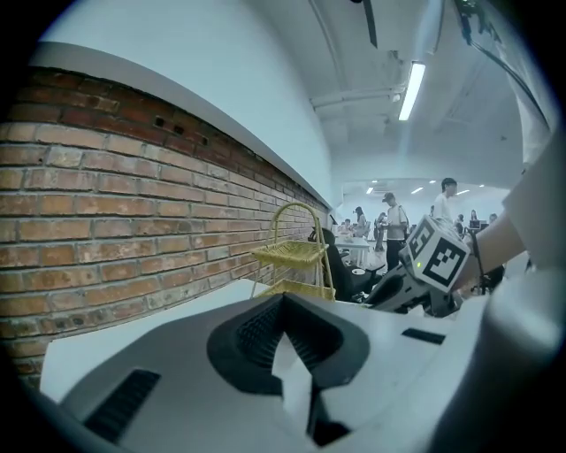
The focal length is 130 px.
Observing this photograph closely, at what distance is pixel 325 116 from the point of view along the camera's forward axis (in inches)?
80.33

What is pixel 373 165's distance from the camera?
2.640 metres

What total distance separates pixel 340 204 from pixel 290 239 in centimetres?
259.9

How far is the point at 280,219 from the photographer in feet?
3.421

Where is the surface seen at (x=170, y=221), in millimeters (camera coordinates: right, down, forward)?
(-367, -20, 365)

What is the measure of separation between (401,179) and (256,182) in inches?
136.70

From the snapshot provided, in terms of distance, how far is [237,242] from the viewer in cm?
64.5

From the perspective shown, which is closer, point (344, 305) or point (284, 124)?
point (344, 305)

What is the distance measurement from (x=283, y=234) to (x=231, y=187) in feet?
1.985

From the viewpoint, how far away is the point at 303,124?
3.798 ft

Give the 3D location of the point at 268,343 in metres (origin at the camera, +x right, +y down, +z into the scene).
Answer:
(-0.010, 0.085, 0.079)

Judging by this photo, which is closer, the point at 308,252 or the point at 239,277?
the point at 308,252

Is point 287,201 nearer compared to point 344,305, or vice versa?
point 344,305

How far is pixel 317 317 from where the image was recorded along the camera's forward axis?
0.230 feet

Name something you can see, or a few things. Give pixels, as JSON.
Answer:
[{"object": "two-tier wicker basket", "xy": [296, 257]}]

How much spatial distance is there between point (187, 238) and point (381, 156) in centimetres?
379.0

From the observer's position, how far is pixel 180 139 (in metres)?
0.363

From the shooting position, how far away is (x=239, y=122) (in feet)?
1.414
